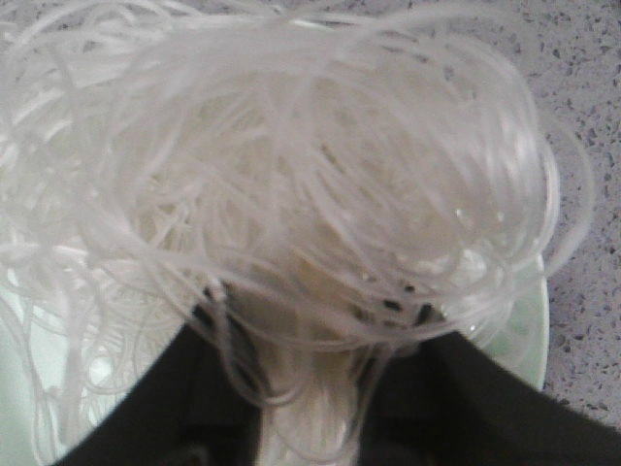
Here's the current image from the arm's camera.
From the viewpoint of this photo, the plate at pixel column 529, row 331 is 15 centimetres away.
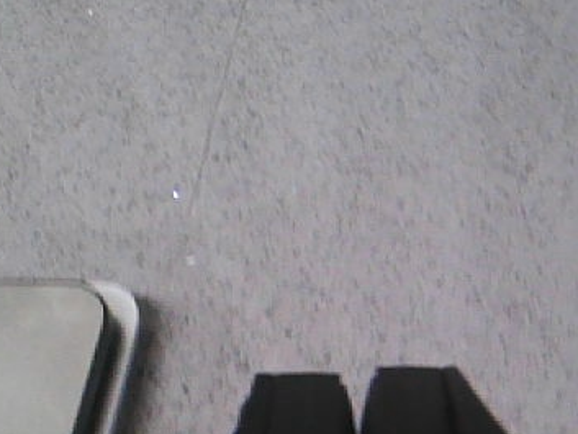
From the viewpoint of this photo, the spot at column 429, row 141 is 42 centimetres away.
